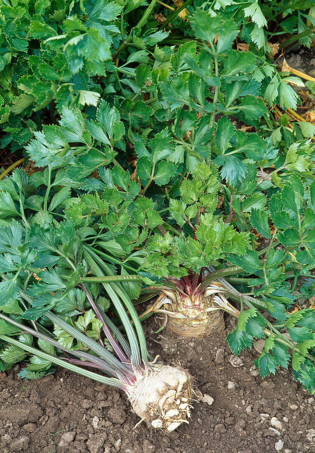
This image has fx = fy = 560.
Say the depth of the serrated green leaf @ <260, 222>.
[a] 154.2 centimeters
[b] 85.1 centimeters
-> b
How much distance separates the camera from the celeriac root @ <195, 311>?
[a] 97.0 centimeters
[b] 54.7 centimeters
[c] 171.9 centimeters
-> a
What's the straight distance from the white root bulb @ <163, 397> over to the serrated green leaf @ <260, 222>?
[a] 31.0 centimeters
[b] 7.5 centimeters
[c] 15.3 centimeters
[d] 3.7 centimeters
-> a
Could you estimate how far the white root bulb @ <163, 397> is from the camera?
[a] 19.8 centimeters
[b] 9.5 centimeters
[c] 87.0 centimeters
[d] 41.5 centimeters
-> c
How far back from the lens is the spot at pixel <111, 217>?
[a] 45.8 centimeters
[b] 159.1 centimeters
[c] 24.5 centimeters
[d] 85.3 centimeters
-> d
